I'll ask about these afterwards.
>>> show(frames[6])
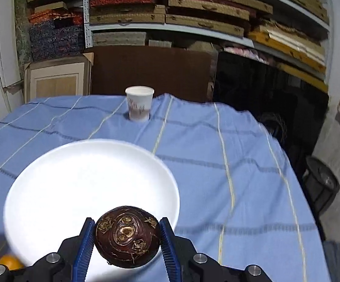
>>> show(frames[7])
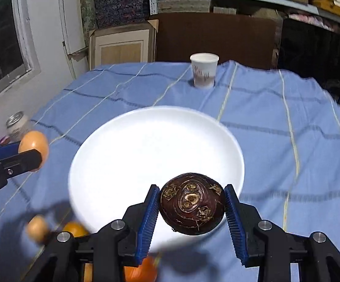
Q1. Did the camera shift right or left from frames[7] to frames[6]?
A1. right

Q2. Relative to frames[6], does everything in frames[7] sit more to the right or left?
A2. right

